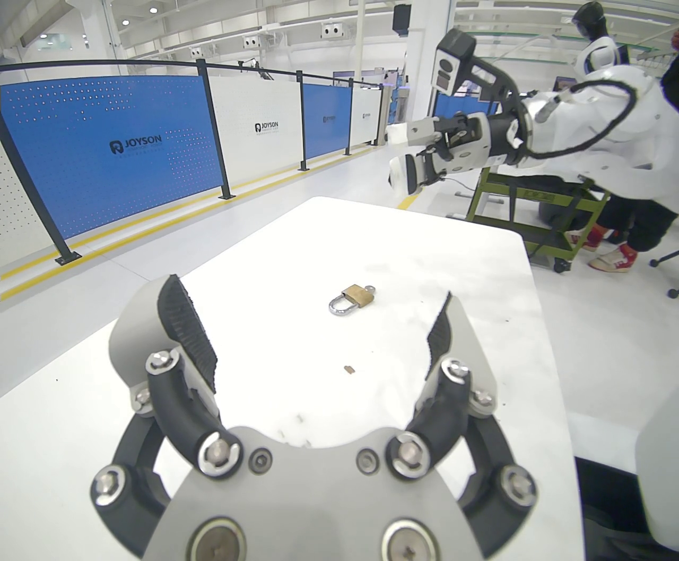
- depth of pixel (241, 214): 2.33 metres.
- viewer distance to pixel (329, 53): 4.80 metres.
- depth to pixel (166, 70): 1.91 metres.
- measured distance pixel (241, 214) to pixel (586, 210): 2.48 metres.
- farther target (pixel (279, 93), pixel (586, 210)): Pixel (279, 93).
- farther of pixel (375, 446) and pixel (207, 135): Pixel (207, 135).
